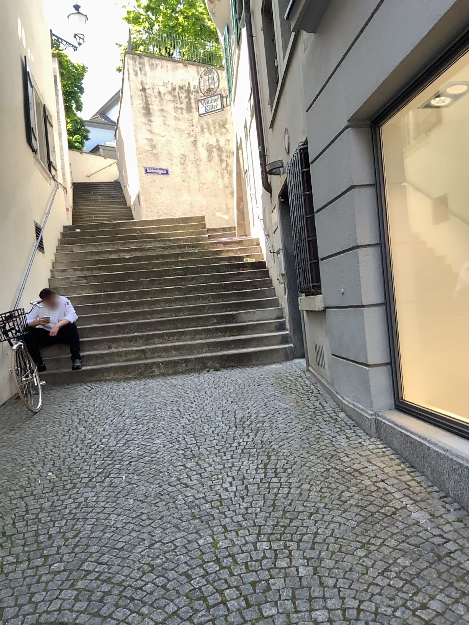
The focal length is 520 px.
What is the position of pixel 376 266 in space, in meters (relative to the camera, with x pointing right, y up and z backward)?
(0.94, 0.30, -3.51)

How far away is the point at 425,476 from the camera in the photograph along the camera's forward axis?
2.80 metres

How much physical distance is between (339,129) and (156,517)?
272 centimetres

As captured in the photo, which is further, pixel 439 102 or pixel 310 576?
pixel 439 102

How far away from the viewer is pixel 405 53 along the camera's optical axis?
258cm

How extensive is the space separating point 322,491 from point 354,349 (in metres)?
1.29

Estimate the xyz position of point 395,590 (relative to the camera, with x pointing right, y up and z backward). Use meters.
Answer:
(0.59, -1.03, -1.92)

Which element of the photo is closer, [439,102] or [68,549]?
[68,549]

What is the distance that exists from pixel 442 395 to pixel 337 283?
1.09 meters

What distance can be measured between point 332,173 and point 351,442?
1.93 metres

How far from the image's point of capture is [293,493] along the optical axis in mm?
2789

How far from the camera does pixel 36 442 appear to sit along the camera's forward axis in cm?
408

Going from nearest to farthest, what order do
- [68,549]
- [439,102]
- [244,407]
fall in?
[68,549], [439,102], [244,407]

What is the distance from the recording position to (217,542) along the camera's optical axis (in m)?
2.37

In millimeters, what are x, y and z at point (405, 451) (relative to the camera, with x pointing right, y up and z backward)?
(986, -818, -3029)

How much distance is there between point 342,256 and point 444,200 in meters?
0.78

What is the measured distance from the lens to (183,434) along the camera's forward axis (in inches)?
157

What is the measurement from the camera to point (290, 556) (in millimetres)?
2205

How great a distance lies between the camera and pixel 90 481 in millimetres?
3230

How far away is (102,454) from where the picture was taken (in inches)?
145

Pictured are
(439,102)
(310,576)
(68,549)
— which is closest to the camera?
(310,576)

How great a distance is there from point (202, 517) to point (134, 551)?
40 centimetres
